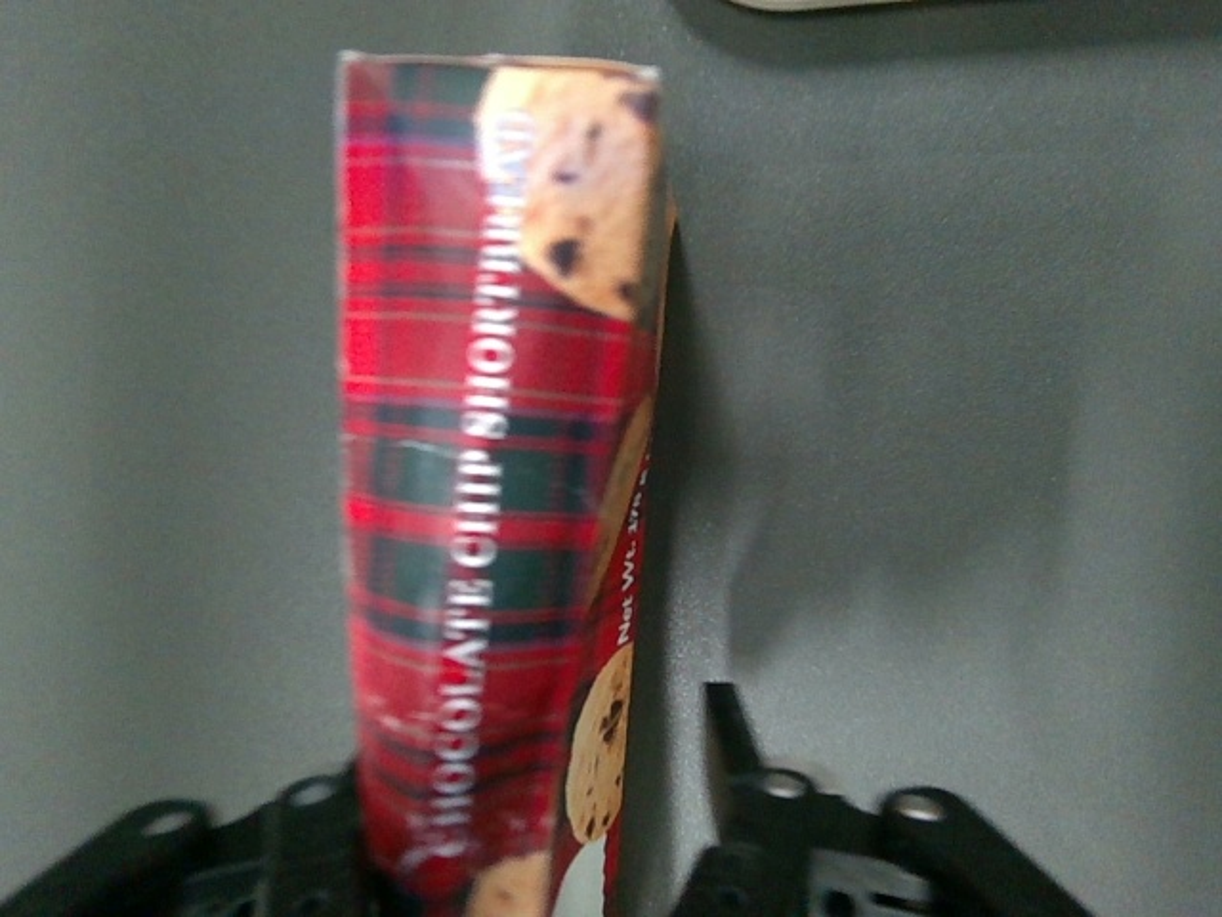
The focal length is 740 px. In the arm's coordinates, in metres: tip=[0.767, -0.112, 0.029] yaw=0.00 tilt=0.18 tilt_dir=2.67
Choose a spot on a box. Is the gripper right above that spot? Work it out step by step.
Box: at (506, 205)
Spot straight below the gripper: (580, 673)
Error right in the picture ≈ 0.011 m (as if seen from straight overhead; perspective puts the point's pixel left of the landing spot)
Error up in the picture ≈ 0.089 m
Picture right, in the arm's axes = (cos(yaw), sin(yaw)) = (cos(0.00), sin(0.00)) = (1.000, 0.000)
Picture up, in the arm's axes = (-sin(yaw), cos(yaw)) = (0.000, 1.000)
Move = error right × picture right + error up × picture up = 0.011 × (1.000, 0.000) + 0.089 × (0.000, 1.000) = (0.011, 0.089) m
New position = tip + move = (0.767, -0.112) + (0.011, 0.089) = (0.778, -0.023) m
Length of the move = √(0.011² + 0.089²) = 0.090 m
Lined up (within 0.02 m)? 0.090 ≥ 0.02, so no
